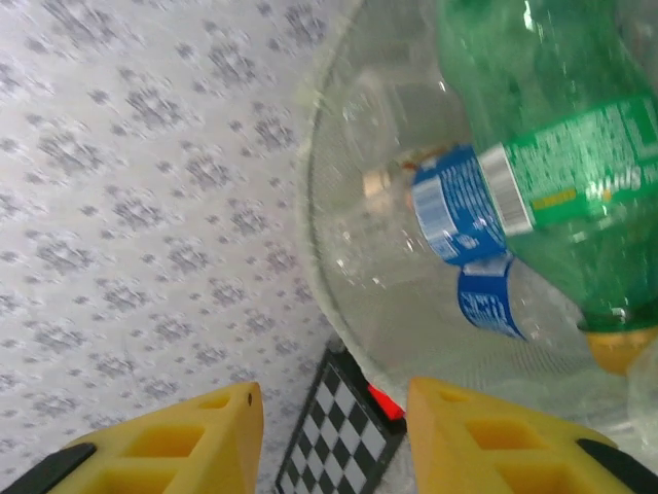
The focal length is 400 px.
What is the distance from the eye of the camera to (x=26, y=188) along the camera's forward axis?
0.370 metres

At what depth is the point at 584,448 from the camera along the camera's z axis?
6.0 cm

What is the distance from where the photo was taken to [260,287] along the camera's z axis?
0.578 metres

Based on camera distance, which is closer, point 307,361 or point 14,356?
point 14,356

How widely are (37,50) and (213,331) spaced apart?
388 mm

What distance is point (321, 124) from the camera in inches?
11.37

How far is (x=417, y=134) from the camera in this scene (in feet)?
0.836

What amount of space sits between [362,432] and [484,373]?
439 millimetres

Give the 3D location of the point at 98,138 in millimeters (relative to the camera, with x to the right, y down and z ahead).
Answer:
(-220, -103, 376)

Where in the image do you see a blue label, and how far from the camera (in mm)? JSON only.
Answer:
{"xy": [483, 301], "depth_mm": 230}

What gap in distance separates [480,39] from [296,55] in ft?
1.029

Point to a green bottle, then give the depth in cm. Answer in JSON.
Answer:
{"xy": [555, 124], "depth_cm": 13.3}

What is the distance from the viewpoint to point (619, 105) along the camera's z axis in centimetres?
12.8

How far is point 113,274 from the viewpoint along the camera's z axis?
18.04 inches

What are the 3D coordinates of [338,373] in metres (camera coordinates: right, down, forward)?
(0.014, 0.204, 0.652)

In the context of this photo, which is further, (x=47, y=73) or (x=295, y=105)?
(x=295, y=105)

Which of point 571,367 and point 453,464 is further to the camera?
point 571,367

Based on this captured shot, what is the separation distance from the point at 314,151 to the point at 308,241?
0.216 feet

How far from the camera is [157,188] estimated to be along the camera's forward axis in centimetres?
43.0
